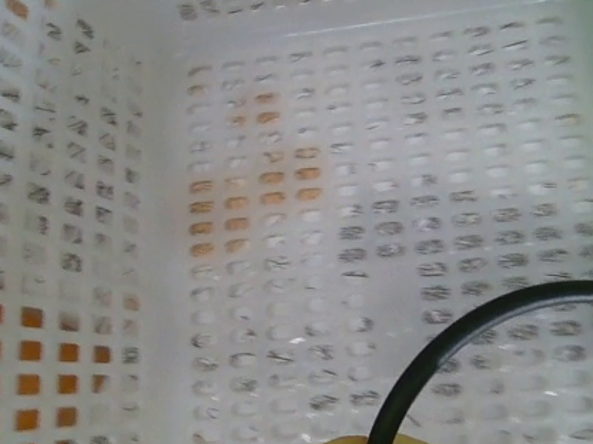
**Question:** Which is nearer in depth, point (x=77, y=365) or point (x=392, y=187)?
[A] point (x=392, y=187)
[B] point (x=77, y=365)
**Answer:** B

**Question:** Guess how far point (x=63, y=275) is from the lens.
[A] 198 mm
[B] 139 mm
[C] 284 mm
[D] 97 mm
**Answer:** A

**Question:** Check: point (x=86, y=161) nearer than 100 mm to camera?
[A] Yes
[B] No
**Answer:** B

